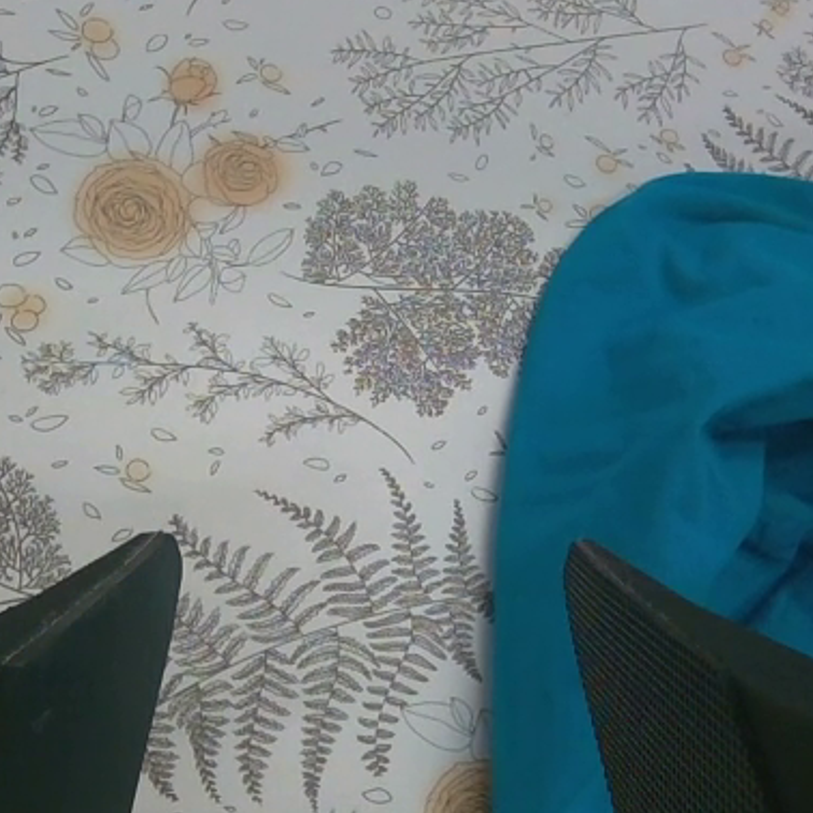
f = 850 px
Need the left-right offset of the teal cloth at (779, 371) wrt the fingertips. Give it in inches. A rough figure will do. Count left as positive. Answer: -5
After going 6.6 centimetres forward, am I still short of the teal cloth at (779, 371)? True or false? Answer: True.
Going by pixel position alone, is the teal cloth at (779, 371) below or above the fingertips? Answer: Above.
